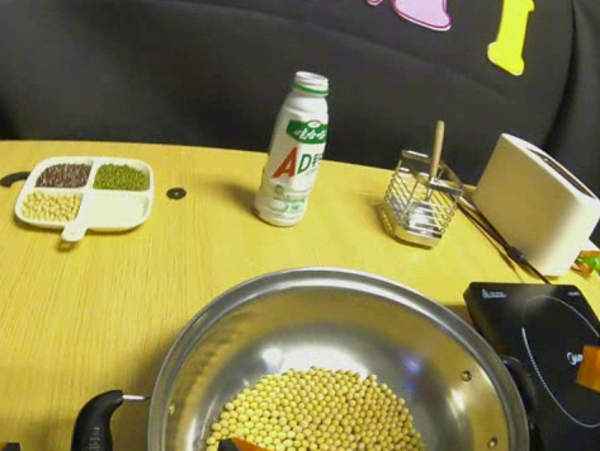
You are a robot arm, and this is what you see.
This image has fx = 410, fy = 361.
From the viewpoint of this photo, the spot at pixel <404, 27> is 71.9 centimetres away.
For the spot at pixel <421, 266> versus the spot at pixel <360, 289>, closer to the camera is the spot at pixel <360, 289>.
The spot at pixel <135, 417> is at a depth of 23.6 centimetres.
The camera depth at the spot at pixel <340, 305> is 33.1 centimetres.
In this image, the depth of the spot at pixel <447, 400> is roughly 30.8 centimetres.
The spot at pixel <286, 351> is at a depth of 31.9 centimetres.
